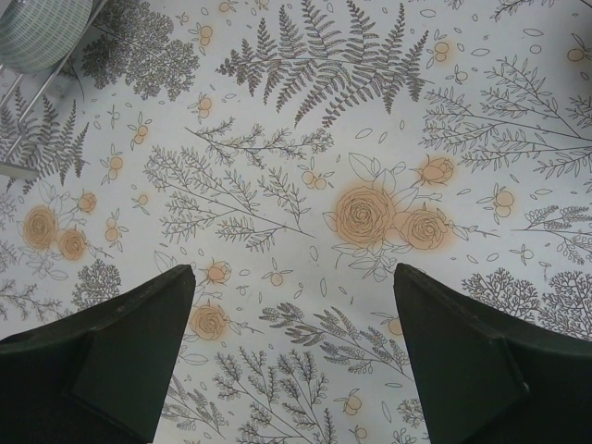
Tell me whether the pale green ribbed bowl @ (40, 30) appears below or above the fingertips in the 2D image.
above

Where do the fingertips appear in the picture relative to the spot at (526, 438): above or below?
above

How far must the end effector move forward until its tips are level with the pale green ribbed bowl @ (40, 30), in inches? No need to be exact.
8 in

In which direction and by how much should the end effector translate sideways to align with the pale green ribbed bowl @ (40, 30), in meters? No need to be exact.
0.19 m to the left

